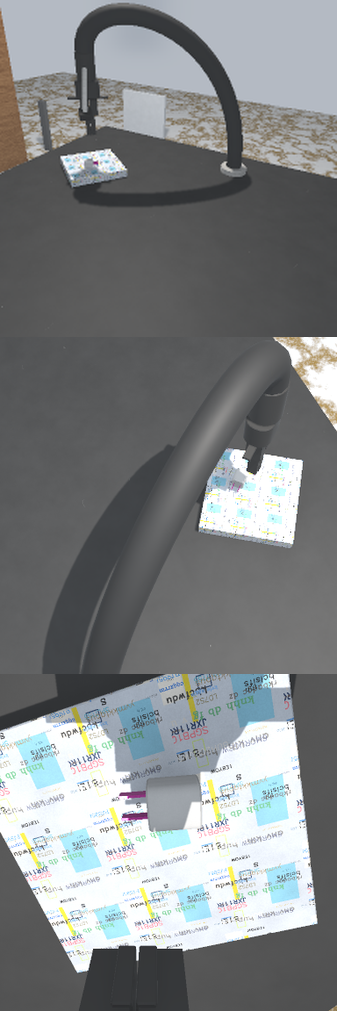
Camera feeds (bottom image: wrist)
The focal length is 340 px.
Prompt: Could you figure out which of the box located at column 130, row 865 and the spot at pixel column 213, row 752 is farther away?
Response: The box located at column 130, row 865

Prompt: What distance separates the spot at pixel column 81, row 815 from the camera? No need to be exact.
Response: 20 cm

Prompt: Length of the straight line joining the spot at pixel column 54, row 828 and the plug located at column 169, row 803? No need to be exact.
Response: 8 cm

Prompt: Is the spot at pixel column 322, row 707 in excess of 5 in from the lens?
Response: Yep

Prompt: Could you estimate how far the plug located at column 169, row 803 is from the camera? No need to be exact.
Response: 17 cm

